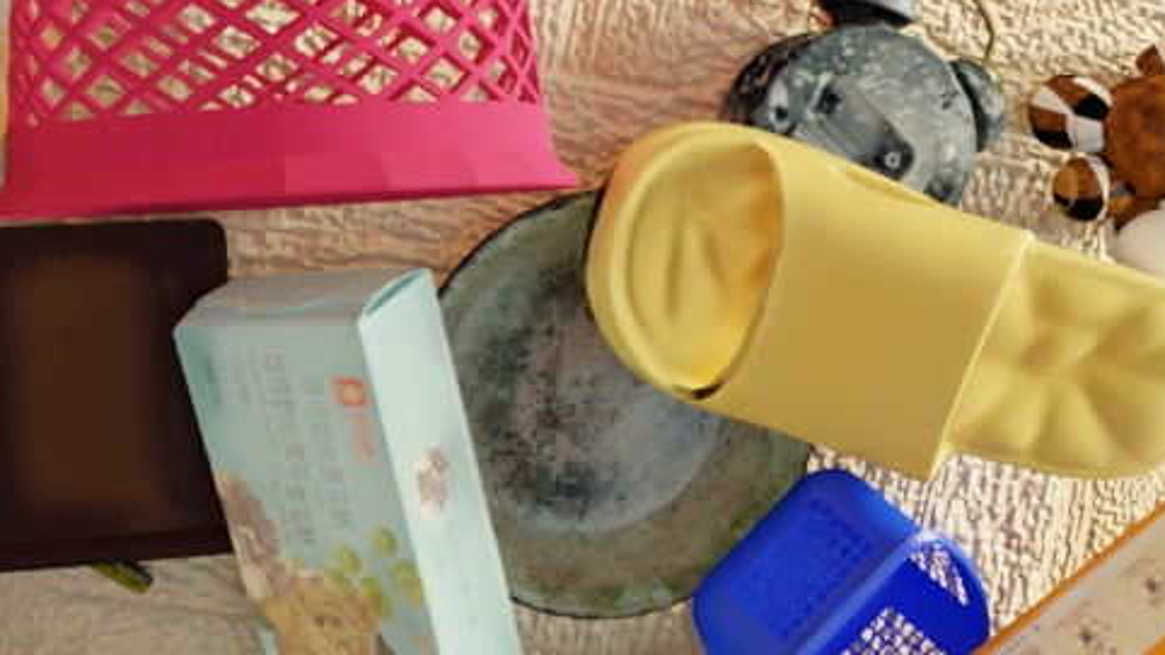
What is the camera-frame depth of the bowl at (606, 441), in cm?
80.9
